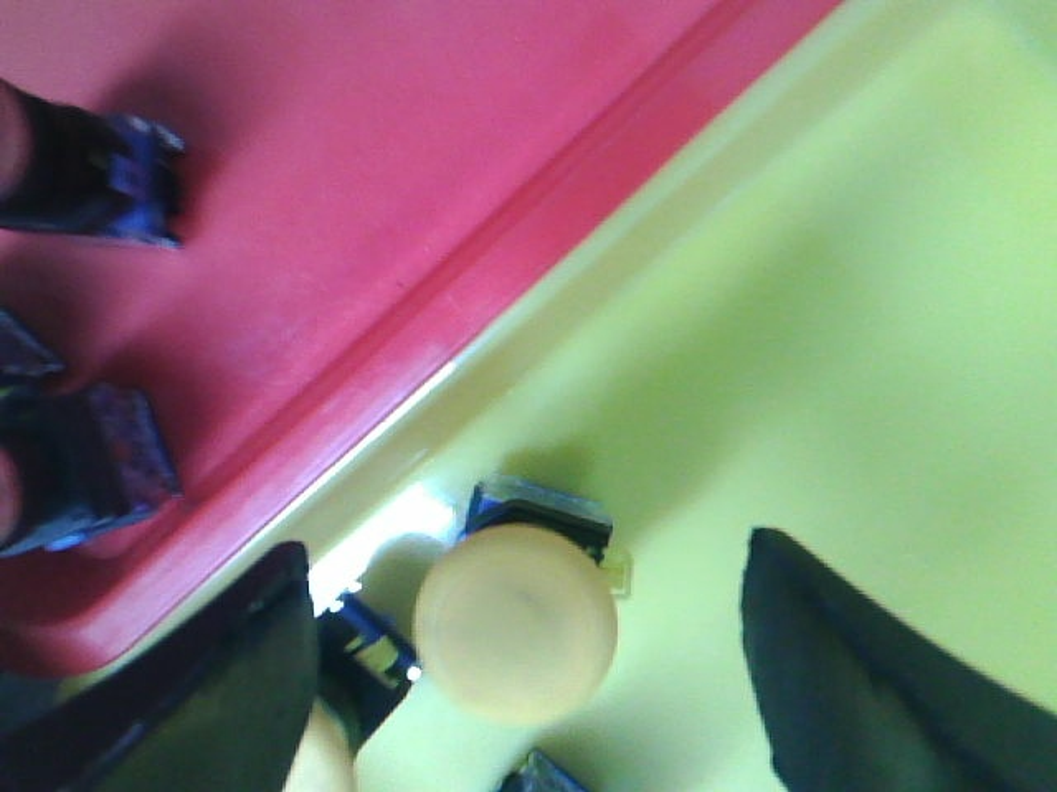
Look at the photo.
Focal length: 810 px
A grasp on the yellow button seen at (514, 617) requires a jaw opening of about 3.9 cm.
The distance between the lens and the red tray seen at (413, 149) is 22.3 cm.
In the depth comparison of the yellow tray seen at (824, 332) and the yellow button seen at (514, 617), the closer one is the yellow button.
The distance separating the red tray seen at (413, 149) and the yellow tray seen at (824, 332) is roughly 12.2 cm.
